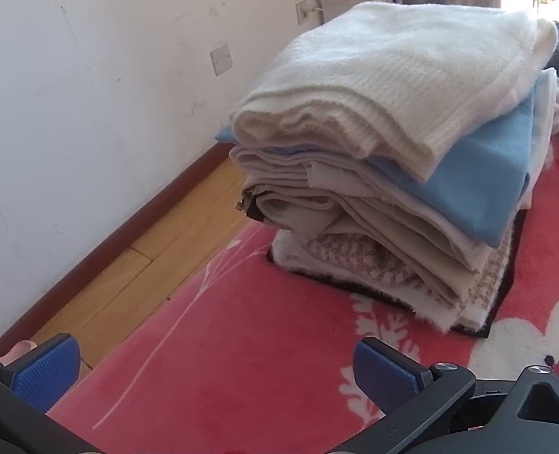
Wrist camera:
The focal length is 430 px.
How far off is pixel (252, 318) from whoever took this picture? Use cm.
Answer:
39.6 cm
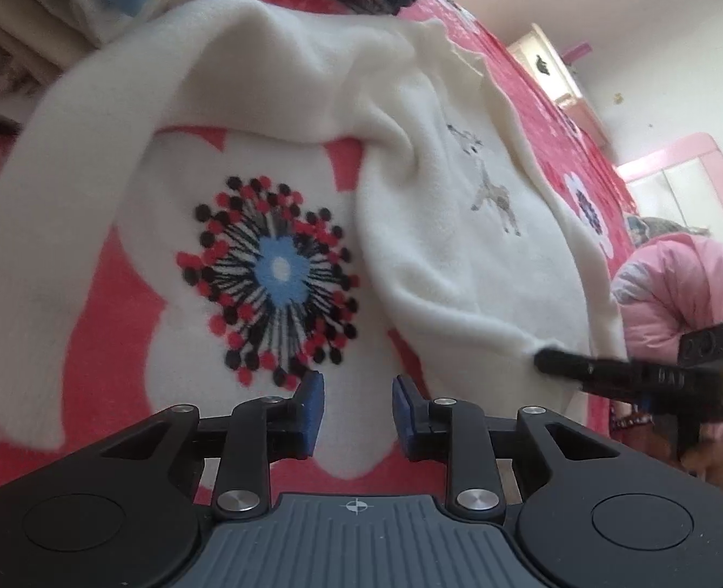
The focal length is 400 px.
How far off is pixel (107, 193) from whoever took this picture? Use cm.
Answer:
13.4 cm
